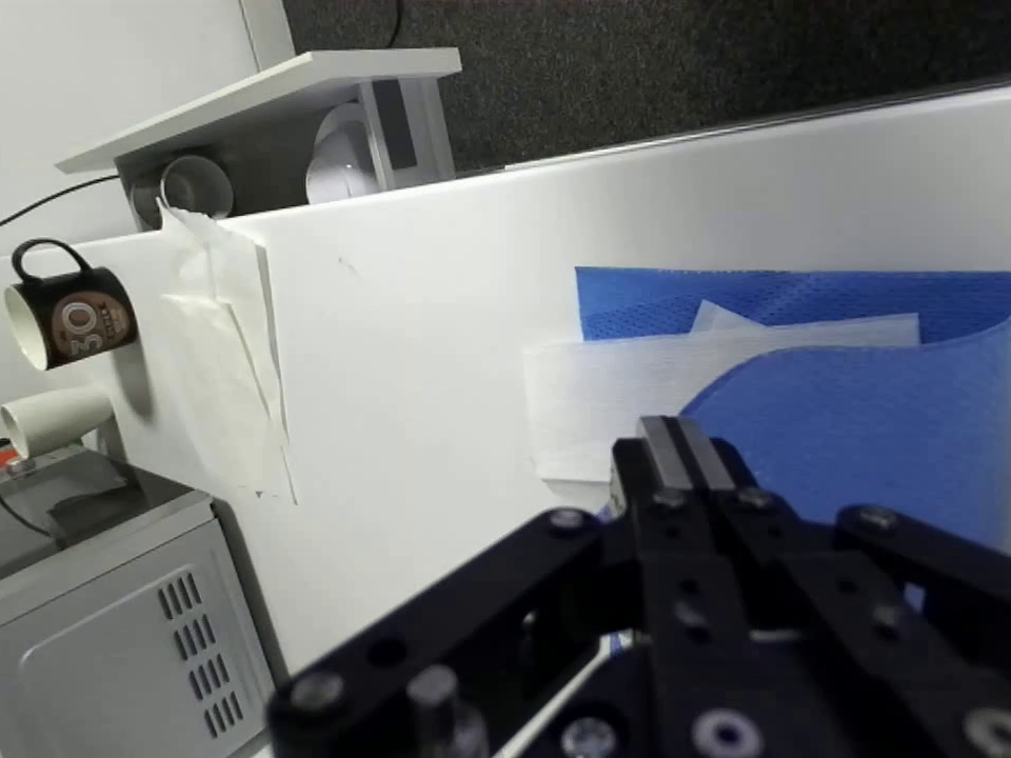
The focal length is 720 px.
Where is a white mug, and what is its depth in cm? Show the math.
Location: (51, 417)
Edge pixels: (50, 392), (67, 444)
Apparent size = √((67 − 50)² + (444 − 392)²) = 55 px
Physical size ≈ 6.6 cm
Distance = focal length × physical size / apparent size = 720 × 6.6 / 55 = 86.4 cm
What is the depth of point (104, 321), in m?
0.739
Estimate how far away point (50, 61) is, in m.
1.389
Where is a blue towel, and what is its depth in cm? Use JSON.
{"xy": [860, 424], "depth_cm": 26.7}
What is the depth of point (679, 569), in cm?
10.1
